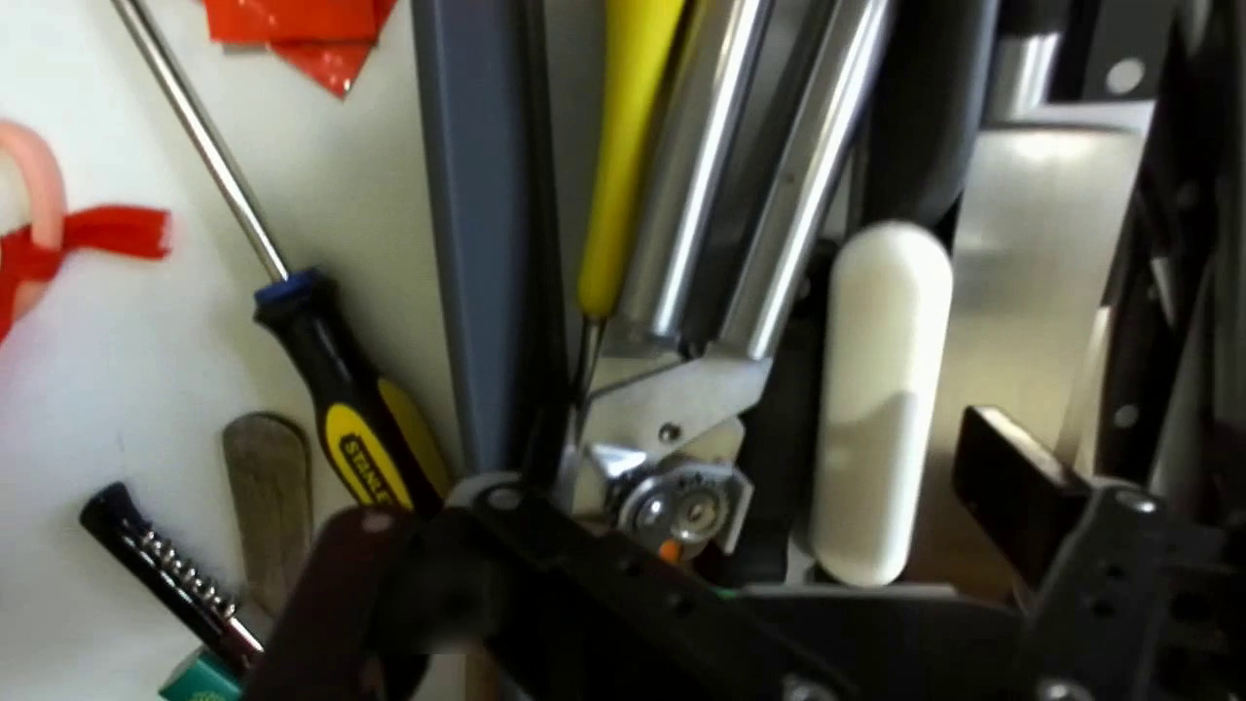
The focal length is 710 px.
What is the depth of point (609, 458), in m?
0.188
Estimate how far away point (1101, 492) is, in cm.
11.8
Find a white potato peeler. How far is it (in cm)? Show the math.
Pixel: (881, 408)
Endpoints: (821, 397), (932, 409)
Span in the image = √((932 − 821)² + (409 − 397)²) = 112 px
Physical span ≈ 2.7 cm
Distance = focal length × physical span ÷ span in the image = 710 × 2.7 ÷ 112 = 17.1 cm
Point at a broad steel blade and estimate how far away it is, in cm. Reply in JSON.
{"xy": [1043, 224], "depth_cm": 17.7}
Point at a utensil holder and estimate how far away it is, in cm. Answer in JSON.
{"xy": [478, 244], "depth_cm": 17.2}
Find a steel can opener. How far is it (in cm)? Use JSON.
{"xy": [672, 390], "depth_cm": 18.2}
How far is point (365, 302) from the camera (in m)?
0.226
